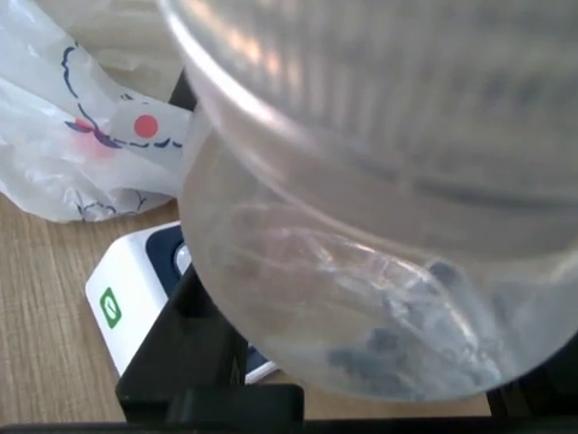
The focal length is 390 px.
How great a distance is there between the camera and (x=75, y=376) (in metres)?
0.202

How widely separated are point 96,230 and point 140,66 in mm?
185

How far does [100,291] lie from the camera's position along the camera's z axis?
211 mm

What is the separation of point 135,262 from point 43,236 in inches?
3.11

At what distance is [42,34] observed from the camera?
0.222m

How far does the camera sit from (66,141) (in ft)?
0.727

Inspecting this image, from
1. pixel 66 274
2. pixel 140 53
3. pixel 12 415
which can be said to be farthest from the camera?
pixel 140 53

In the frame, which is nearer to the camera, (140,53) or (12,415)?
(12,415)

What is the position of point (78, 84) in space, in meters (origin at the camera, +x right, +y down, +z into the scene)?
(-0.115, -0.073, 0.223)

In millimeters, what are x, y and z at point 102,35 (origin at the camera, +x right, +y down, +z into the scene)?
(-164, -161, 357)

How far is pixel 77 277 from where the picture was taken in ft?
0.760

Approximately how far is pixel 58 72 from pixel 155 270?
0.123 meters

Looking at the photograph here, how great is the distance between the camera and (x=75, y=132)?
8.73 inches

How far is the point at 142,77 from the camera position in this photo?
36.1 centimetres

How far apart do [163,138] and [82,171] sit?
49mm

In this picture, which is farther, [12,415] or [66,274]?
[66,274]

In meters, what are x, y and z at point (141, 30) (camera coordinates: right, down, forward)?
(-0.137, -0.174, 0.375)

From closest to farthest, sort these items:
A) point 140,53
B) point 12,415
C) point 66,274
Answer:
point 12,415 < point 66,274 < point 140,53

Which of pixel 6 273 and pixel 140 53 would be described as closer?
pixel 6 273

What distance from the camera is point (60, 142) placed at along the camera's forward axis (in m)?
0.222

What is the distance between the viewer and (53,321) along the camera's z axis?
21.2 cm

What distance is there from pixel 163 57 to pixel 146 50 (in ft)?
0.052
